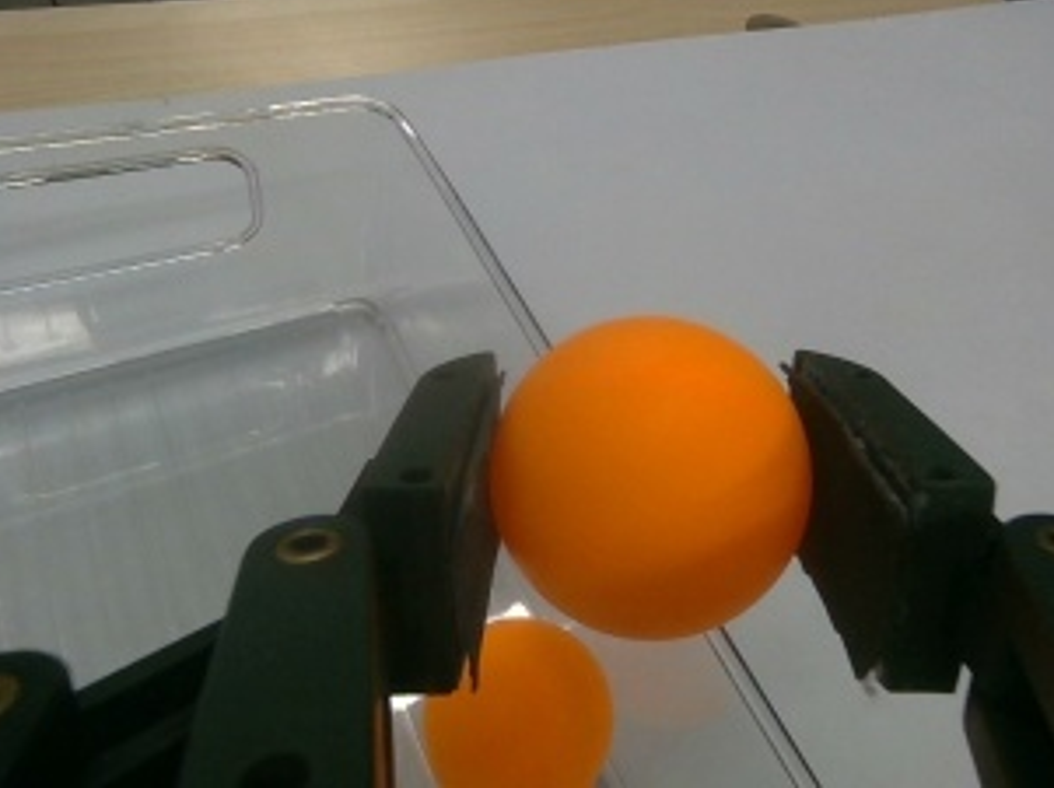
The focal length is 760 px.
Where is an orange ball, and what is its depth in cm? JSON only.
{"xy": [649, 478], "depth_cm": 7.0}
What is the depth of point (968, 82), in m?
0.44
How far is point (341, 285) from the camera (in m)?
0.25
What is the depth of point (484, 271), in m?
0.17
